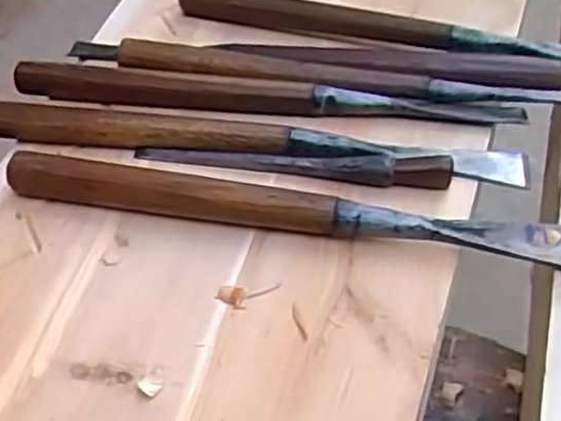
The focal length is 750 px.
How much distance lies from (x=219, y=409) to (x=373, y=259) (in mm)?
90

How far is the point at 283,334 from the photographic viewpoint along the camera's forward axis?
276mm

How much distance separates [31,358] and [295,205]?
0.117 metres

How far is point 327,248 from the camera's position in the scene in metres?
0.308

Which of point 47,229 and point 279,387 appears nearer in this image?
point 279,387

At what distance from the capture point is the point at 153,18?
17.61 inches

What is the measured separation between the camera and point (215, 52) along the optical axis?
1.275 feet

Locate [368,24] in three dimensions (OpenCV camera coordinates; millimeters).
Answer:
(47, -100, 406)

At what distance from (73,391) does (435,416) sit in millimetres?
153

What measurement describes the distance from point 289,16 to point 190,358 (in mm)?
226

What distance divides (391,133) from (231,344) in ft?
0.473

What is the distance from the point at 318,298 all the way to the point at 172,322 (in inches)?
2.21

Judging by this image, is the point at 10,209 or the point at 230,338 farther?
the point at 10,209

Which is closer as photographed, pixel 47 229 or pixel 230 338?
pixel 230 338

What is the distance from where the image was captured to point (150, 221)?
0.323 metres

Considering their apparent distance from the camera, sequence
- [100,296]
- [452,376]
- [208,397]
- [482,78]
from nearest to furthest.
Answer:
[208,397] < [100,296] < [452,376] < [482,78]

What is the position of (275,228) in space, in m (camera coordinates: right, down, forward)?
(-0.002, 0.007, 0.312)

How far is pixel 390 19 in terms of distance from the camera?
40.5 cm

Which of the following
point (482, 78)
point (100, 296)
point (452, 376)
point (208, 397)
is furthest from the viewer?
point (482, 78)

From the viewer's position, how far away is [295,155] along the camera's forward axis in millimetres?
336

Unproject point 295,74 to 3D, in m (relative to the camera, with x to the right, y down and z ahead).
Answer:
(0.007, -0.067, 0.369)

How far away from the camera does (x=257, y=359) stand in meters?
0.269

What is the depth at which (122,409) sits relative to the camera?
0.255 meters
